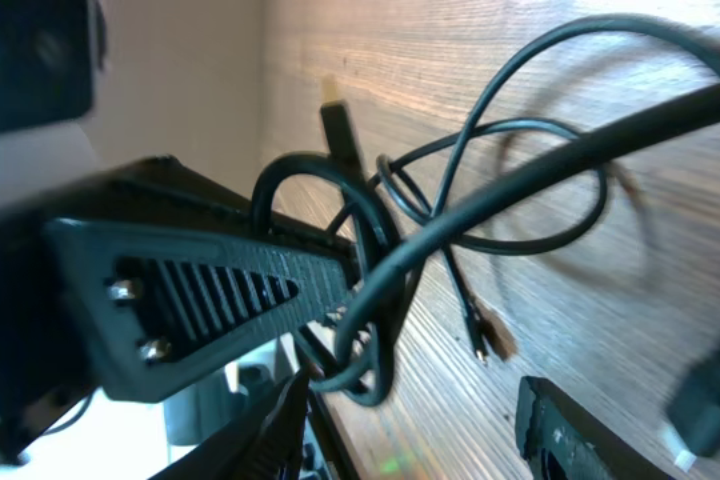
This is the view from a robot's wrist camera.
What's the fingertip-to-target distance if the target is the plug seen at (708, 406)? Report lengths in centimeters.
9.9

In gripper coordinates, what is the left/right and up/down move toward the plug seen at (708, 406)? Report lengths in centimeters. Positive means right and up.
(9.0, -3.1)

